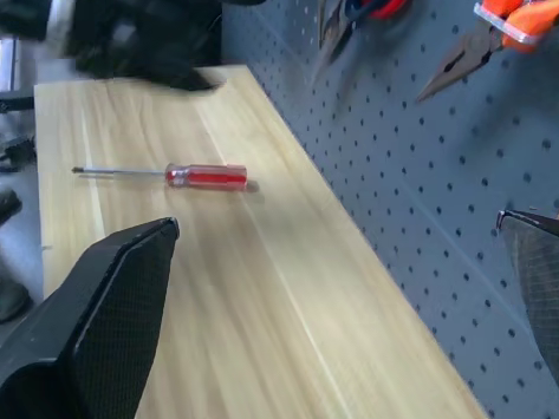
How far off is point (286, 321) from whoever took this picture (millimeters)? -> 384 mm
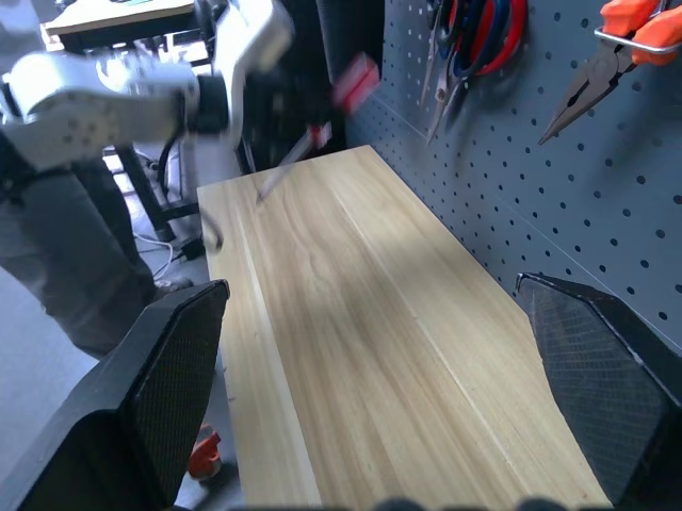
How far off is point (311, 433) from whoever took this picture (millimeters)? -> 332 mm
